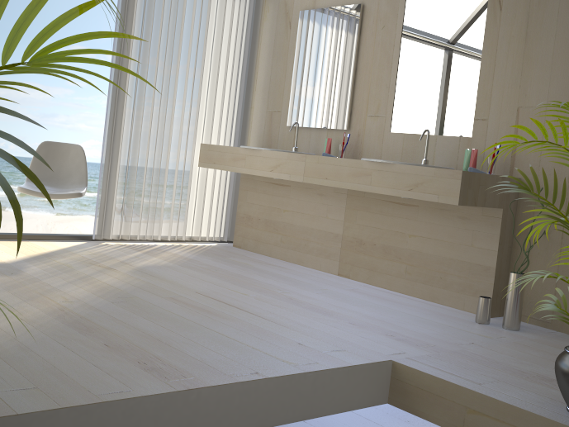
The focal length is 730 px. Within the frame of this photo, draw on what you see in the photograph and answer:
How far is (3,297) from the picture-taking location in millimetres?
3233

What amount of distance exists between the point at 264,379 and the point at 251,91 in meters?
3.65

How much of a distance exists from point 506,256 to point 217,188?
2500 mm

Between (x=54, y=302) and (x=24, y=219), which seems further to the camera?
(x=24, y=219)

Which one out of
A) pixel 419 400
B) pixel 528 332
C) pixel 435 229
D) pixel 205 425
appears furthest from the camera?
pixel 435 229

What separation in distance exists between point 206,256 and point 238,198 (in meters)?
0.79

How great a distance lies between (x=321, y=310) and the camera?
12.0 feet

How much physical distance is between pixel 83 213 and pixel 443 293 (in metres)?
12.1

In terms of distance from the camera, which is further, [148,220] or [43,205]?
[43,205]

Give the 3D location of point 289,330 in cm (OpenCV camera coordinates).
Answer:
(2, 50, 317)

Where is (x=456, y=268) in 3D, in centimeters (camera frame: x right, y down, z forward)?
(98, 31, 412)

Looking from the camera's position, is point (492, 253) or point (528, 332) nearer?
point (528, 332)

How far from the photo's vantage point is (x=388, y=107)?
474cm

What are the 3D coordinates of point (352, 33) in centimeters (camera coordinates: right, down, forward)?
(47, -125, 500)

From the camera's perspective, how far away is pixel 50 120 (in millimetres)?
14780

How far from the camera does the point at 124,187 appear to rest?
17.1ft

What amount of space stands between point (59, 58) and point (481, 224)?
327 cm

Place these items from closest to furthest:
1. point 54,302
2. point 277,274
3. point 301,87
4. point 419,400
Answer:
point 419,400 < point 54,302 < point 277,274 < point 301,87

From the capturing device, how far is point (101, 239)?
514 centimetres

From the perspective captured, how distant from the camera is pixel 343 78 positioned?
504 cm

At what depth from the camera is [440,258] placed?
4.21 metres

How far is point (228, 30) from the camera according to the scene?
18.3 ft

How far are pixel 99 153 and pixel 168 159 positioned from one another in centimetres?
1029
